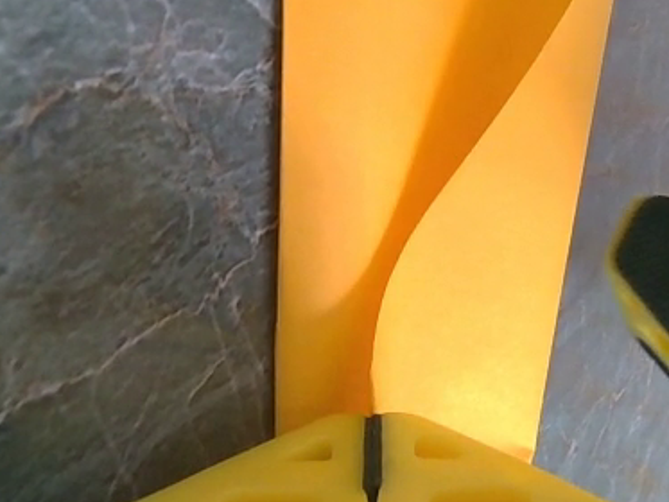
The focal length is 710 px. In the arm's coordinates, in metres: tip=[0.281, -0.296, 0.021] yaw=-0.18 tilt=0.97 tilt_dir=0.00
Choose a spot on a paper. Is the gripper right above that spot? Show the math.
Paper: pixel (443, 153)
Spot straight below the gripper: (327, 431)
Error right in the image ~ 0.027 m
Error up in the image ~ 0.033 m
Image right, in the arm's axes = (cos(yaw), sin(yaw)) = (cos(-0.18), sin(-0.18)) = (0.984, -0.179)
Image up, in the arm's axes = (-sin(yaw), cos(yaw)) = (0.179, 0.984)
Move = error right * image right + error up * image up = 0.027 * (0.984, -0.179) + 0.033 * (0.179, 0.984) = (0.032, 0.028) m
New position = tip + move = (0.281, -0.296) + (0.032, 0.028) = (0.313, -0.268) m
Length of the move = sqrt(0.032**2 + 0.028**2) = 0.043 m
Lined up (within 0.02 m)? 0.043 >= 0.02, so no
